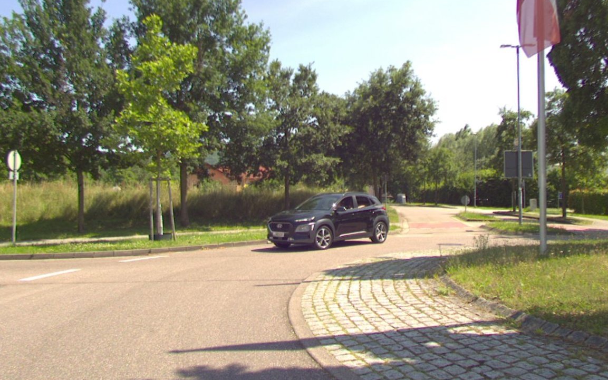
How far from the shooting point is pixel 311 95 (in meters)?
31.2

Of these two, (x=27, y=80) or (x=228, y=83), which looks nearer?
(x=27, y=80)

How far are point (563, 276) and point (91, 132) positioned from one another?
19.6 m

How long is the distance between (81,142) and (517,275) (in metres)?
20.1

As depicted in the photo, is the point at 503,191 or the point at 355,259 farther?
the point at 503,191

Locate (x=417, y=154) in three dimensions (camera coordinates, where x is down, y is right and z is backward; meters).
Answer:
(-2.22, 7.34, -33.91)

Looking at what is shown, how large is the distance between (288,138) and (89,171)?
1022 centimetres

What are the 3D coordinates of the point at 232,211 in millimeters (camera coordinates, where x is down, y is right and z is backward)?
(1181, -4161, -30613)

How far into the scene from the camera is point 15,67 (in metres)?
21.2

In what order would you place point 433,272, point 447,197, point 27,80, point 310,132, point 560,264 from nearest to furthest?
point 560,264 < point 433,272 < point 27,80 < point 310,132 < point 447,197

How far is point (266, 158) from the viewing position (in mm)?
28328

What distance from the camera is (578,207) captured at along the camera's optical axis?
45.6m

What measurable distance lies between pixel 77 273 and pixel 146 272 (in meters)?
1.68

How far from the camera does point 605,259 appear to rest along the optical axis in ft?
25.8

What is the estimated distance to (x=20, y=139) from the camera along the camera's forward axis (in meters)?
21.9

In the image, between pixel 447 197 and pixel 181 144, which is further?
pixel 447 197

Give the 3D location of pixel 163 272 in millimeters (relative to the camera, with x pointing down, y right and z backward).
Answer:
(1621, -2845, -10673)

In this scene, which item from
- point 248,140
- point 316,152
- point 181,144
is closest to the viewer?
point 181,144

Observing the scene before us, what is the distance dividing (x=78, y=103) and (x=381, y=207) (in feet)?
46.3

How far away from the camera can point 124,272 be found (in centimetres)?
1067

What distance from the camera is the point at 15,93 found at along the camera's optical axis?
2562 cm

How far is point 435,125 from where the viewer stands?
3365 cm

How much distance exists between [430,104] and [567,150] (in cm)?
873
